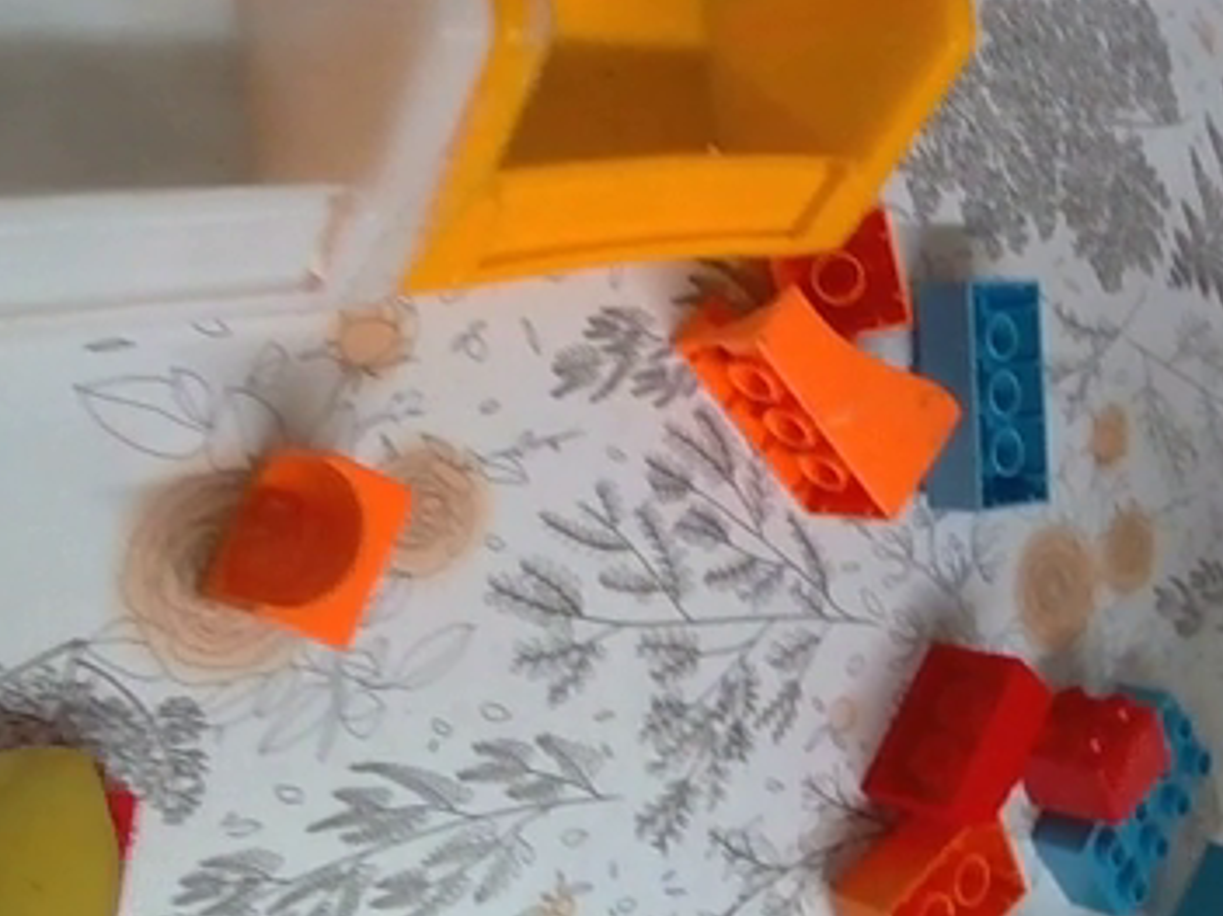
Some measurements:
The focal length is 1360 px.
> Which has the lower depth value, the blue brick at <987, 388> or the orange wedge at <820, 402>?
orange wedge
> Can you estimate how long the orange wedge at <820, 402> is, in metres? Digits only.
0.070
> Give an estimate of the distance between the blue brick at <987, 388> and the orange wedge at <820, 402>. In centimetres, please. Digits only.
7.3
